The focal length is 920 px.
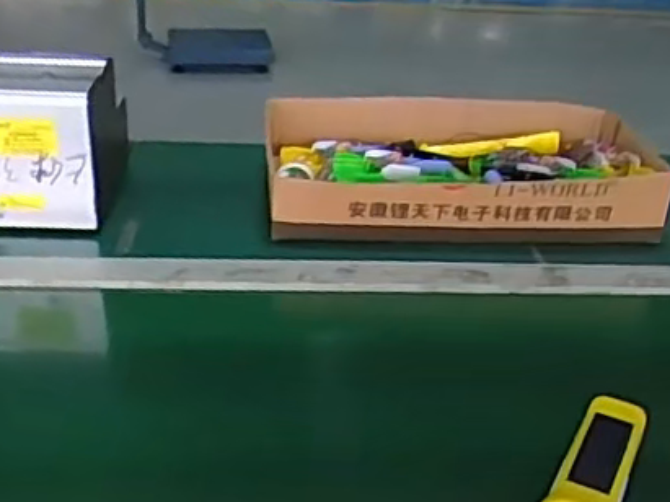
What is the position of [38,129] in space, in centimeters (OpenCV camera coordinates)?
(-27.9, -11.4, 87.4)

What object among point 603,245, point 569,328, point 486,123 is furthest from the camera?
point 486,123

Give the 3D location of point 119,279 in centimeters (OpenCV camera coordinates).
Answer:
(-20.2, 2.7, 87.2)

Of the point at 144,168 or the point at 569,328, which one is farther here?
the point at 144,168

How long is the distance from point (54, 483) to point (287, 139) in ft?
1.463

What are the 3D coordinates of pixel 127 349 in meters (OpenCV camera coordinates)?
(-0.220, 0.105, 0.987)

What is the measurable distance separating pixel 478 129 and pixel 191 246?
0.375 metres

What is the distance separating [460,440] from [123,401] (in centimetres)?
36.0

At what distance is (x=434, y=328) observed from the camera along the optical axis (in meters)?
0.891

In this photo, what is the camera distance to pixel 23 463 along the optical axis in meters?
0.960

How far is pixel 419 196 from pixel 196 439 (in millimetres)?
342

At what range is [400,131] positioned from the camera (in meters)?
1.066

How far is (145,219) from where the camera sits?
0.941 m

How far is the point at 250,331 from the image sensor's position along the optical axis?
964mm

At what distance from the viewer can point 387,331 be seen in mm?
911

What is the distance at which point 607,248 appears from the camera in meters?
0.938

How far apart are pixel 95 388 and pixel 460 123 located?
50.6 cm

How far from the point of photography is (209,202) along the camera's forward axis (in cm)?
95.7

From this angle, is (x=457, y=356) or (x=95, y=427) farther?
(x=95, y=427)

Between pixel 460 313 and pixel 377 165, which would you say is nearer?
pixel 460 313

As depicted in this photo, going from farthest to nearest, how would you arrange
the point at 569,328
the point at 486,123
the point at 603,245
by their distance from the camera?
the point at 486,123 > the point at 603,245 > the point at 569,328

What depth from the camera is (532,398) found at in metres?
0.846

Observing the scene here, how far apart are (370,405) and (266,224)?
0.207 metres
